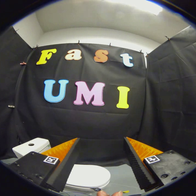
the point at x=163, y=141 camera range ... 62.6 centimetres
measured distance the point at x=96, y=38 to the black cloth wall at x=90, y=125 ... 154.6 centimetres
depth of the black cloth wall at x=90, y=125 ... 97.4 centimetres
estimated 3D distance, the point at x=100, y=109 to the point at x=111, y=59 ... 76.6 centimetres
more distant: the point at x=111, y=59 or the point at x=159, y=104 ... the point at x=111, y=59
